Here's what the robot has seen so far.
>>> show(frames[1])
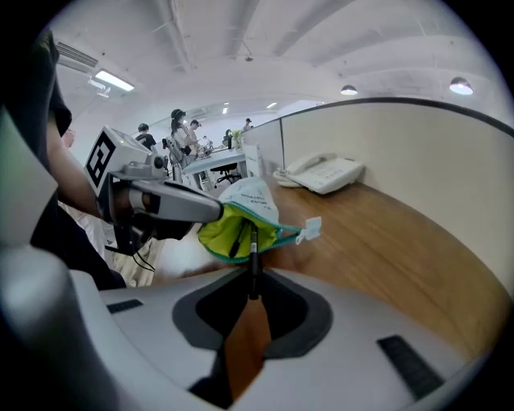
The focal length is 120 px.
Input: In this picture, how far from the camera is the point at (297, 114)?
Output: Relative to the camera, the point at (297, 114) sits at a depth of 51.9 cm.
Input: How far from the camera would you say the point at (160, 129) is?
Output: The distance between the lens and the point at (160, 129) is 324.2 cm.
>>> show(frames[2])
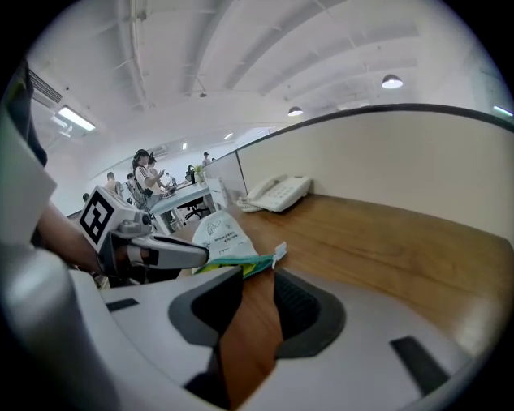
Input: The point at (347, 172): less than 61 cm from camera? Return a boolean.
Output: True
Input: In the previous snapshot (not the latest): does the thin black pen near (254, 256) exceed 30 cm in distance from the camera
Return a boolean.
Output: False
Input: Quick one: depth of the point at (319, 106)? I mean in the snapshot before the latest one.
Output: The camera is separated from the point at (319, 106) by 38.6 cm.
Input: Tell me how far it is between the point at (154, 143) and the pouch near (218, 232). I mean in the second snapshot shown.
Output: The point at (154, 143) and the pouch near (218, 232) sit about 426.9 cm from each other.
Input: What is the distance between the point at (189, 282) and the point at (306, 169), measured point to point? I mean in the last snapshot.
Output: As the crow flies, the point at (189, 282) to the point at (306, 169) is 48.1 cm.
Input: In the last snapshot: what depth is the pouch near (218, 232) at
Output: From where the picture was taken, the pouch near (218, 232) is about 26.0 cm away.
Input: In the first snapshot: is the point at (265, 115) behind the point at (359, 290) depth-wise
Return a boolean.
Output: True
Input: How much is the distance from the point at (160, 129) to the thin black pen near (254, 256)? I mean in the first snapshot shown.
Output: As the crow flies, the point at (160, 129) to the thin black pen near (254, 256) is 535.7 cm.
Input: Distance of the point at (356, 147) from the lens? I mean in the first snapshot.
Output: The camera depth at the point at (356, 147) is 30.8 cm.
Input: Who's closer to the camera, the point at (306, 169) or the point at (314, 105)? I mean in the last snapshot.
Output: Of the point at (306, 169) and the point at (314, 105), the lower depth value goes to the point at (306, 169).
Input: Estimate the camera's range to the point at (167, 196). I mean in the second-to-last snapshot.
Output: The z-distance from the camera to the point at (167, 196) is 10.6 cm.
